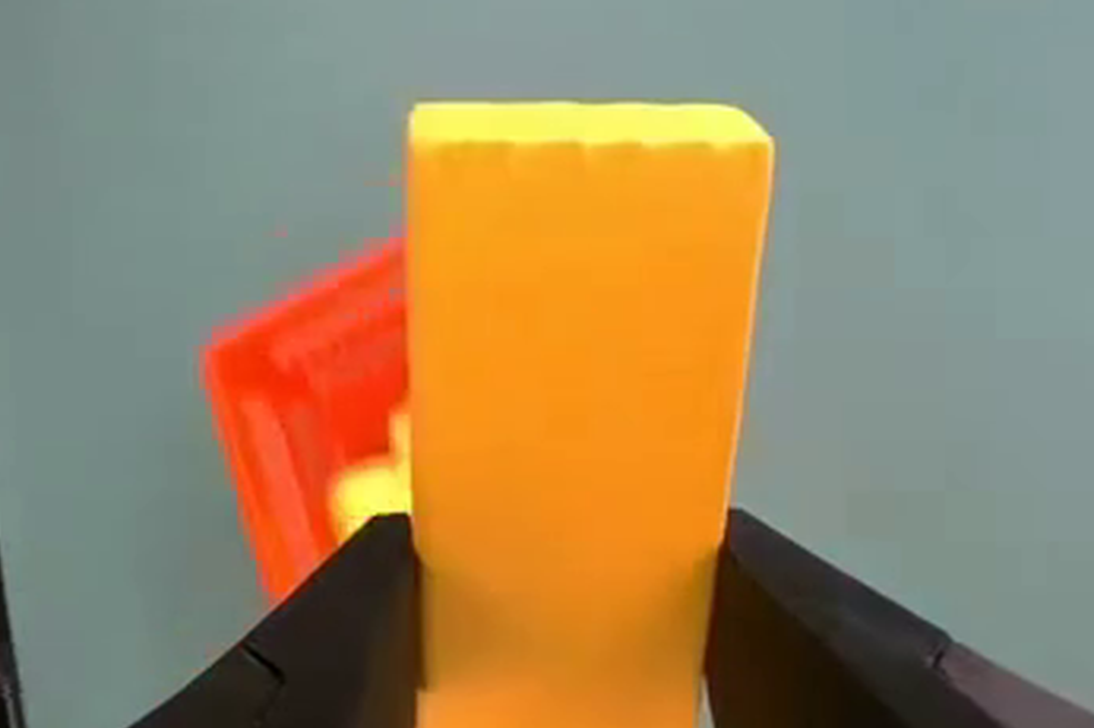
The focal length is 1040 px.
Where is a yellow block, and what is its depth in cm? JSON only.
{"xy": [586, 207], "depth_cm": 8.4}
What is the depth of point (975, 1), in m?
0.340
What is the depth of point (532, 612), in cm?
9.9
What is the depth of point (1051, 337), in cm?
30.9
